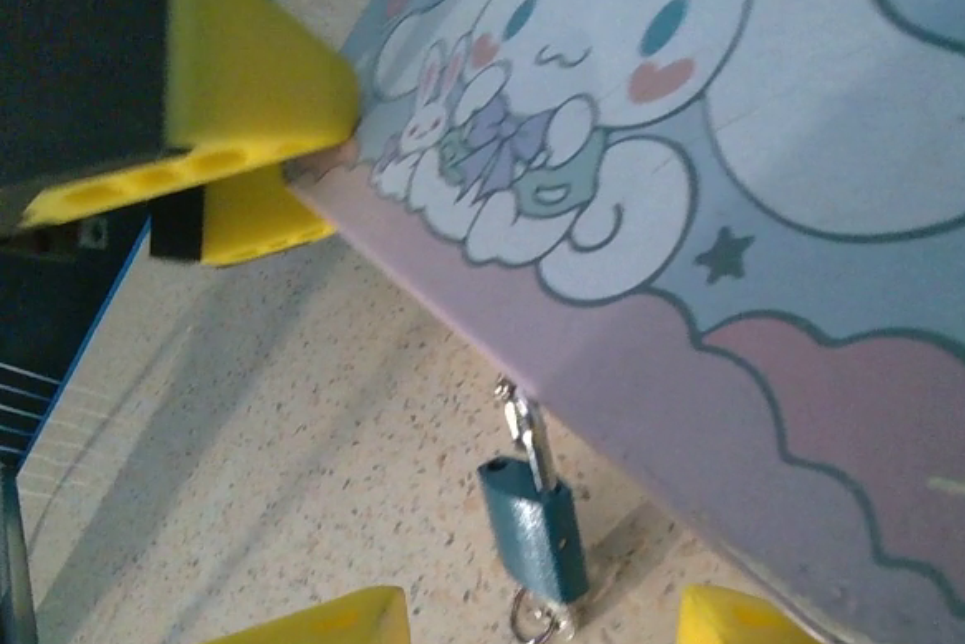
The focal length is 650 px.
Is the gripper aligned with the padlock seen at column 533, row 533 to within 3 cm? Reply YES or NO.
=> YES.
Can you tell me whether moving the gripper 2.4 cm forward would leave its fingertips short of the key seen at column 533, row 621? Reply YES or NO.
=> YES.
